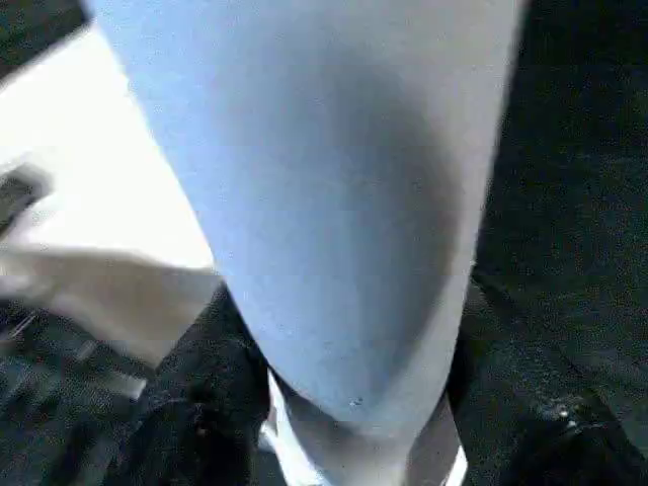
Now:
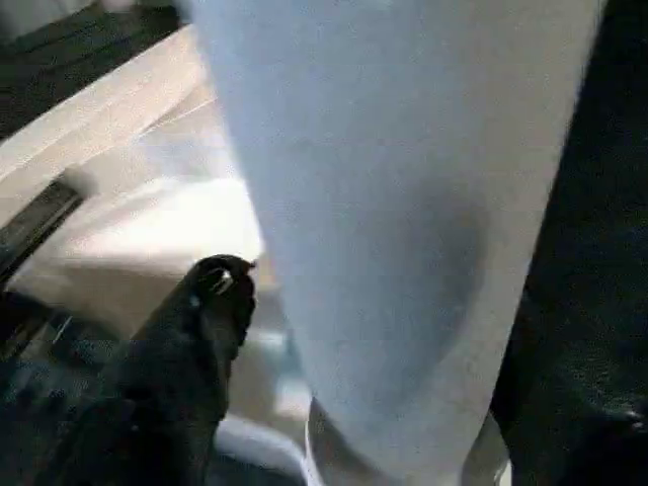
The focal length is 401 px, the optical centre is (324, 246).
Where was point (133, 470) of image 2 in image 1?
on the gripper
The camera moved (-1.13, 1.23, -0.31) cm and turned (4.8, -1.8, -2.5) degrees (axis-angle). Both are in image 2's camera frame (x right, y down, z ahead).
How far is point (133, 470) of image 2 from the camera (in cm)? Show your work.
Match in image 1: it moves with the camera, so can't triangulate
Depth ≈ 5.7 cm
